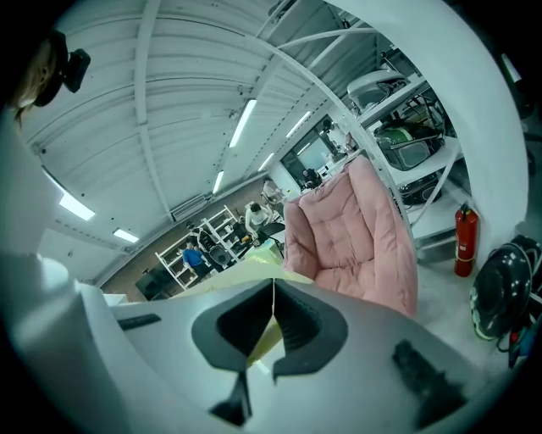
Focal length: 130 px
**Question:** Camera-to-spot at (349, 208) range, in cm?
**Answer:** Around 66.1 centimetres.

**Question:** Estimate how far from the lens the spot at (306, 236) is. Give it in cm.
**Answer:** Around 82.8 centimetres.

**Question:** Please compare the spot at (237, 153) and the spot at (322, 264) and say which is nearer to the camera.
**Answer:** The spot at (322, 264).

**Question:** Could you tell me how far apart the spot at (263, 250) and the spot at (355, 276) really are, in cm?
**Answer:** Around 160.2 centimetres.

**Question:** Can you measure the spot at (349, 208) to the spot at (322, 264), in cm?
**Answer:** Around 37.7 centimetres.

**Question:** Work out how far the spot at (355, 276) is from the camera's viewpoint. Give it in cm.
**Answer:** Around 55.8 centimetres.

